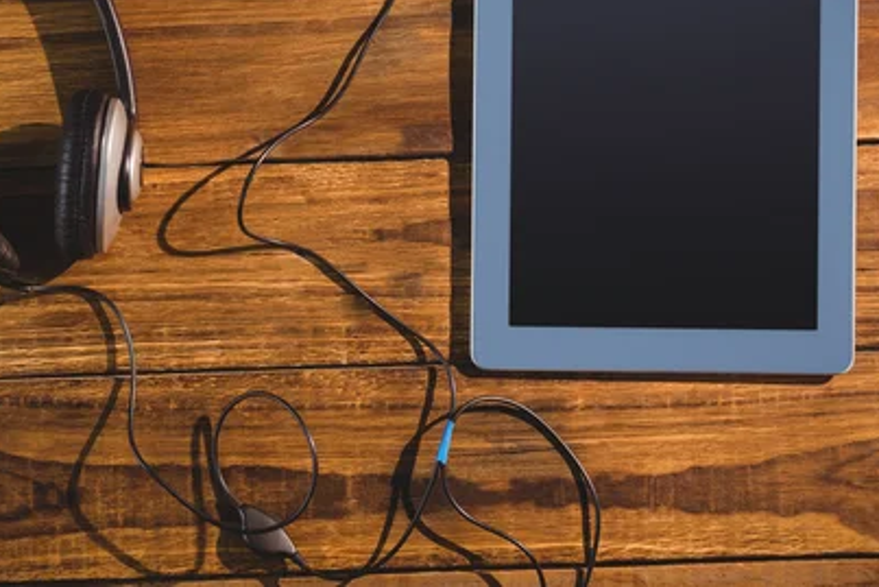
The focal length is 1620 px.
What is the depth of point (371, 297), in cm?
81.0
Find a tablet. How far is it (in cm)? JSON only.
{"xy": [664, 123], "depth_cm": 78.9}
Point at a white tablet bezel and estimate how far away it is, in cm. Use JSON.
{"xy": [498, 129], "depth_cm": 79.3}
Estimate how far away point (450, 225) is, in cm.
81.0
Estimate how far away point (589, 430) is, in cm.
81.0
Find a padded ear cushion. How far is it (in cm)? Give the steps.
Location: (79, 175)
Opposite edges: (70, 260), (88, 92)
Apparent size = √((88 − 70)² + (260 − 92)²) = 169 px
Actual size ≈ 7.9 cm
Depth = focal length × actual size ÷ apparent size = 1620 × 7.9 ÷ 169 = 75.7 cm
